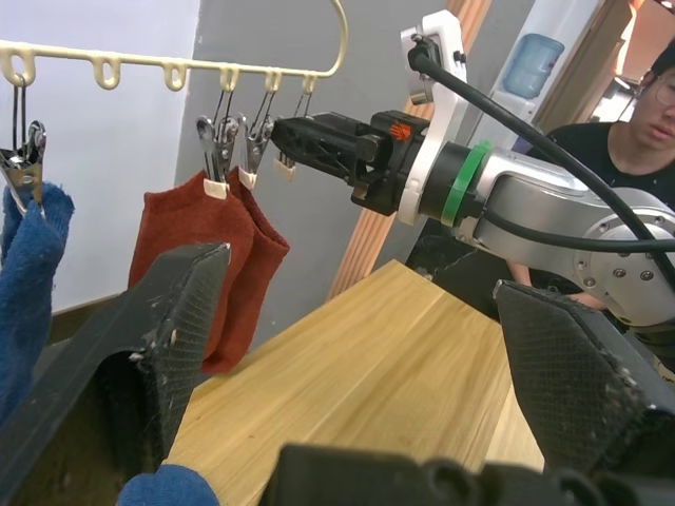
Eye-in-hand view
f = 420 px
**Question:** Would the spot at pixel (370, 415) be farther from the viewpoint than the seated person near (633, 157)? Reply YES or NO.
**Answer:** NO.

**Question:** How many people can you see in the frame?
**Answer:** Just one

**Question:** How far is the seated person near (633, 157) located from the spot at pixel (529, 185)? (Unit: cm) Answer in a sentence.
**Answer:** The distance of the seated person near (633, 157) from the spot at pixel (529, 185) is about 85.9 cm.

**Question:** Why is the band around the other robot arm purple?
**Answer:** The band on that arm is green, not purple.

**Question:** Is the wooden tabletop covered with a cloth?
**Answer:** No, it's bare

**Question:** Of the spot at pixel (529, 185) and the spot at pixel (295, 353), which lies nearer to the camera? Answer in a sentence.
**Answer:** Depth-wise, of the spot at pixel (529, 185) and the spot at pixel (295, 353), the nearer is the spot at pixel (529, 185).

